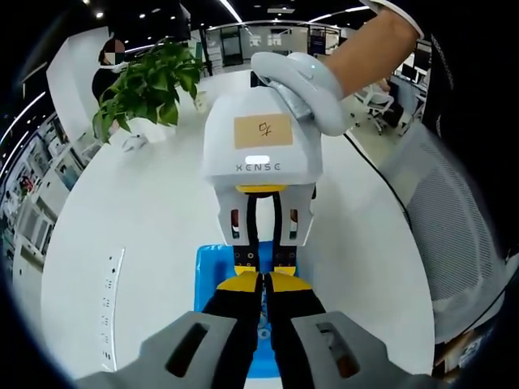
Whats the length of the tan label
~0.025 metres.

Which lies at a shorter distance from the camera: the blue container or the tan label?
The tan label.

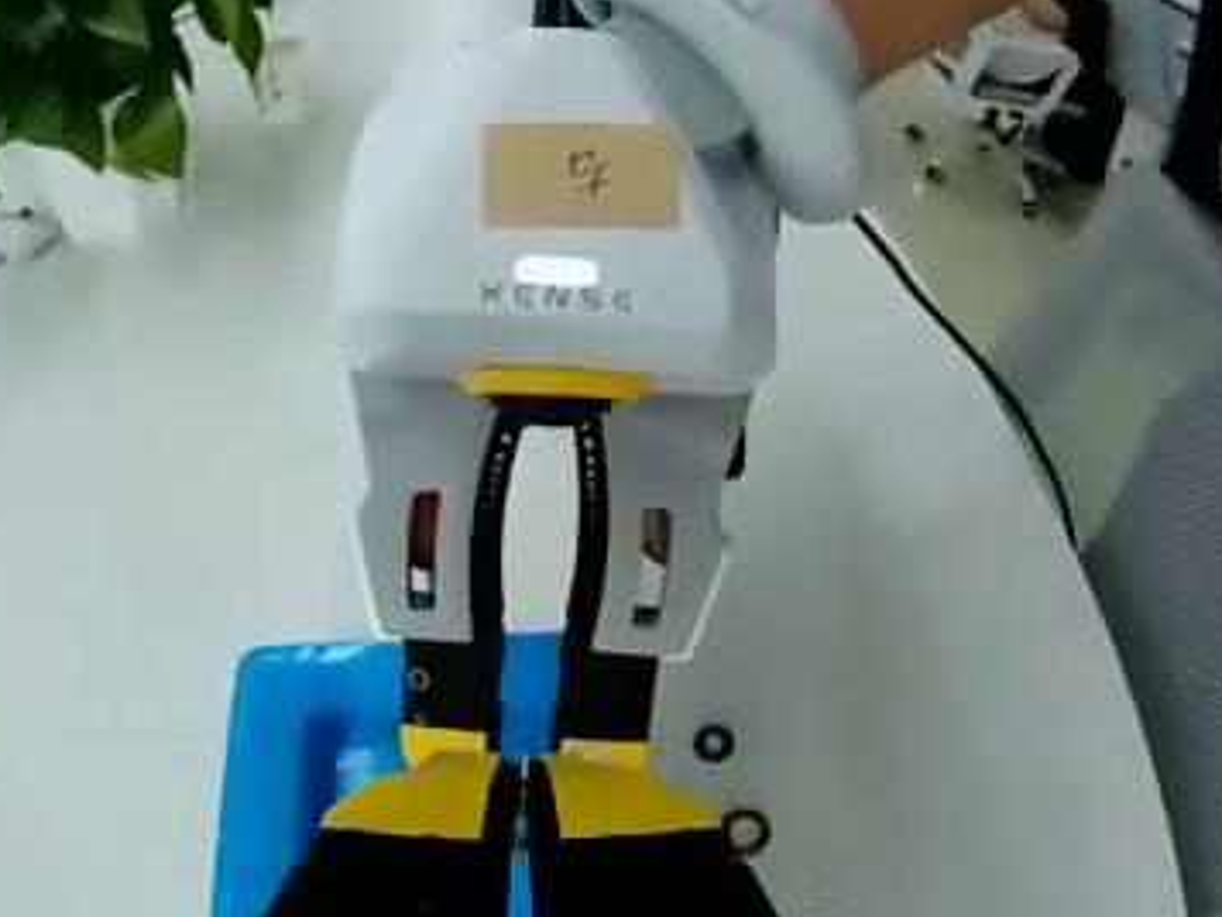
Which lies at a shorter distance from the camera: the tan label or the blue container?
The tan label.

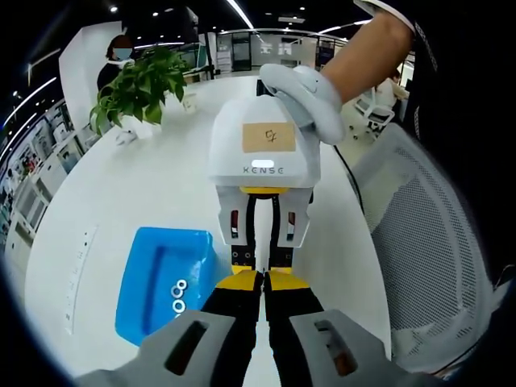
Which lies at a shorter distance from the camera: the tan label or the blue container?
The tan label.

